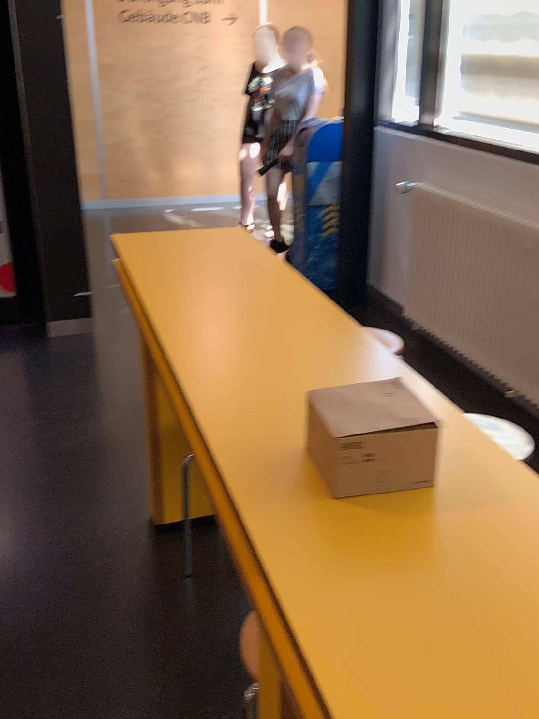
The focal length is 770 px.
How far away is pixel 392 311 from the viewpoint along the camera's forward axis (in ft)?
14.6

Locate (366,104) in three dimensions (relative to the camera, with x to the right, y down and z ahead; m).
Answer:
(0.56, -1.46, 4.38)

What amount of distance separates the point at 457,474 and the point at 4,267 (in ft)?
12.2

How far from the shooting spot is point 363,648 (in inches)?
35.7

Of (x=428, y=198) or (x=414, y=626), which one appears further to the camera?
(x=428, y=198)

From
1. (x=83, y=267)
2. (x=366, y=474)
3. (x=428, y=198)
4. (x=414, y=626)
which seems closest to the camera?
(x=414, y=626)

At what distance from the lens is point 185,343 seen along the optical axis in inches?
71.4

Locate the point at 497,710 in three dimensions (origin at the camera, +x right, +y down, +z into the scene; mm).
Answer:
(243, 373, 825)

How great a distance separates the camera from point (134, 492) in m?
2.87

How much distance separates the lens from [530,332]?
3273mm

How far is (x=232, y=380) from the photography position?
1.62 meters

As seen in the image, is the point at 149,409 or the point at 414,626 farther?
the point at 149,409

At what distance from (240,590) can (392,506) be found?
1.24m

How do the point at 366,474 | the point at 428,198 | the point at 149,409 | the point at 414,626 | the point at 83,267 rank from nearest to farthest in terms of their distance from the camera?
the point at 414,626 < the point at 366,474 < the point at 149,409 < the point at 428,198 < the point at 83,267

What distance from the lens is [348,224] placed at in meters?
4.69

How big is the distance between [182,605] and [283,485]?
3.99 ft

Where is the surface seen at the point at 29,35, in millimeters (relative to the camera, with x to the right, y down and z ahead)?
(-1190, -1608, 3836)

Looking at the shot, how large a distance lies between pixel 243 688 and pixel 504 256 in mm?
2193

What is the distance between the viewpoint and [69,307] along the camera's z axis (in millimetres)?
4374

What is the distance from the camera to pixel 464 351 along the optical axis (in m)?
3.87

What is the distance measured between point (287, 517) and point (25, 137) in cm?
352

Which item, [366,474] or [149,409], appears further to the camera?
[149,409]

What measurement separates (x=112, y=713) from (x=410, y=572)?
1215mm
